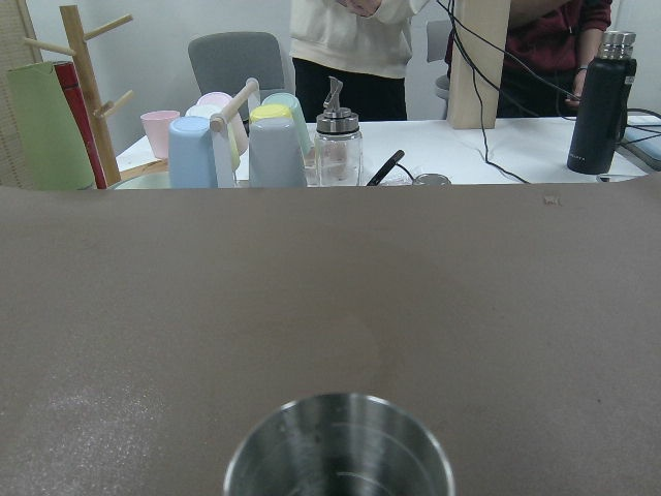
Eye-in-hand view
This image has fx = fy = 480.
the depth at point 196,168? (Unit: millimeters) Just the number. 576
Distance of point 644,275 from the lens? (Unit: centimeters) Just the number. 37.0
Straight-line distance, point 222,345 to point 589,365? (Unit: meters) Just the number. 0.227
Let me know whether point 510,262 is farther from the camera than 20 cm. Yes.
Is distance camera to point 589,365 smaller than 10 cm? No.
